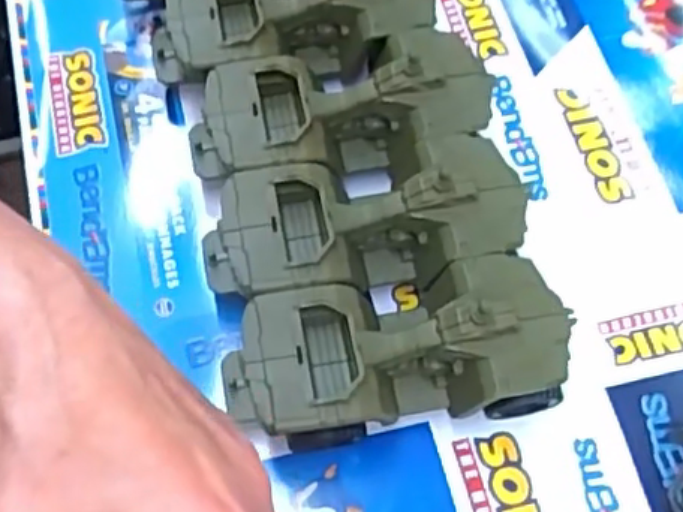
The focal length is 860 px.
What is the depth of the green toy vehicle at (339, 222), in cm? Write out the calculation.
Edge pixels: (202, 243), (525, 194)
Real span: about 19.7 cm
Span in pixels = sqrt((525 - 202)^2 + (243 - 194)^2) = 327 px
Depth = focal length * real span / span in pixels = 860 * 19.7 / 327 = 51.8 cm
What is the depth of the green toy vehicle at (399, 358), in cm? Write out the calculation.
Edge pixels: (223, 376), (572, 323)
Real span: about 19.7 cm
Span in pixels = sqrt((572 - 223)^2 + (376 - 323)^2) = 353 px
Depth = focal length * real span / span in pixels = 860 * 19.7 / 353 = 48.0 cm
